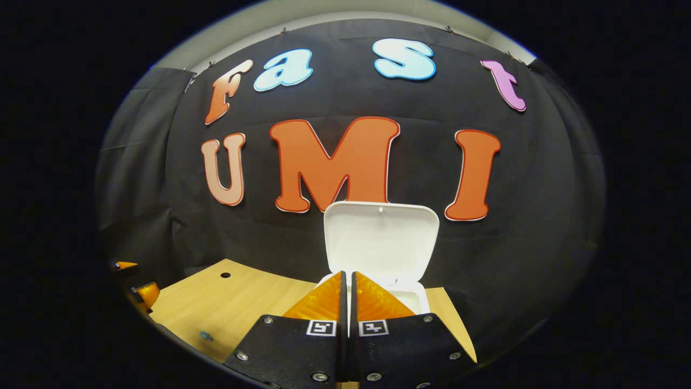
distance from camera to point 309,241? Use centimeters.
Point 309,241 sits about 53.1 cm away.
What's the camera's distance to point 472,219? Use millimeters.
Roughly 410 mm.
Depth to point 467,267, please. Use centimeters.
About 45.6 cm from the camera.
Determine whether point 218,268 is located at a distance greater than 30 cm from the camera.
yes
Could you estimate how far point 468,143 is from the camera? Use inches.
14.0 in or so.
